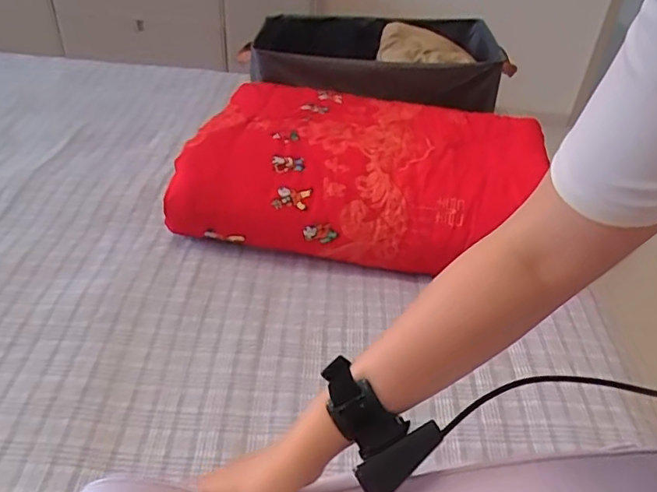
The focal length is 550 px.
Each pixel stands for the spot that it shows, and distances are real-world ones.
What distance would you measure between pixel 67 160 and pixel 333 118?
489 millimetres

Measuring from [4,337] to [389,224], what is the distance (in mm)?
492

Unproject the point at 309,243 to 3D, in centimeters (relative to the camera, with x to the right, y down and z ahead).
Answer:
(-2.7, -0.4, 77.7)

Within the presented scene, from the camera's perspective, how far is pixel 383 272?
2.636 feet

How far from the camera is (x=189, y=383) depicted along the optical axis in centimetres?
64.3

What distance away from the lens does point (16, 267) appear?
768 mm

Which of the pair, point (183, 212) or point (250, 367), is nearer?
point (250, 367)

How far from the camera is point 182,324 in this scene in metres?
0.707

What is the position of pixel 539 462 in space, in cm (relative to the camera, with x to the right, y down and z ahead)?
(16.6, 17.0, 42.0)

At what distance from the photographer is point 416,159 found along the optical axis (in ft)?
2.638

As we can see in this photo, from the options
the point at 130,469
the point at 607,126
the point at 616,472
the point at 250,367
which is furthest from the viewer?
the point at 250,367

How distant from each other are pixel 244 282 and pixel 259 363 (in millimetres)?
147

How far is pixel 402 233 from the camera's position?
75.6cm

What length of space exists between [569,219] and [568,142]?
0.048 metres

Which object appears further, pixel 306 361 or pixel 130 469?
pixel 306 361

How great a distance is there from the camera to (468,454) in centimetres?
57.4

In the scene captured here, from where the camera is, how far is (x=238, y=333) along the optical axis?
2.292ft

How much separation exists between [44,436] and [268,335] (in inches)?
10.14

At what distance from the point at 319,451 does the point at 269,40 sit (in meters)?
0.881

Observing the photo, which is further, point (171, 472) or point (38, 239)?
point (38, 239)

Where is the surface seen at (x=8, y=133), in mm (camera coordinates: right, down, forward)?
(-636, -224, 1144)

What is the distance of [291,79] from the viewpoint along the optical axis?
3.471ft

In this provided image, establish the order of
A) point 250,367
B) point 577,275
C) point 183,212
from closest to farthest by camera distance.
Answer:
point 577,275, point 250,367, point 183,212
